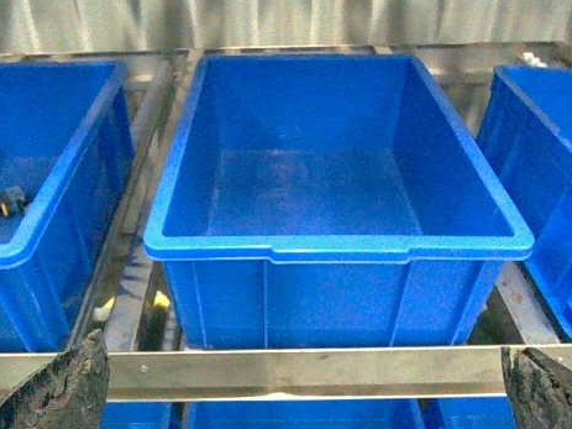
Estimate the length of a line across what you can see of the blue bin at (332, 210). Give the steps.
Real span ≈ 33.9 cm
Edge pixels: (155, 202), (510, 202)
Span in the image = 510 - 155 = 355 px
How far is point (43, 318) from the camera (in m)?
0.469
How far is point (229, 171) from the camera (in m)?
0.828
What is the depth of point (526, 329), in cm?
51.6
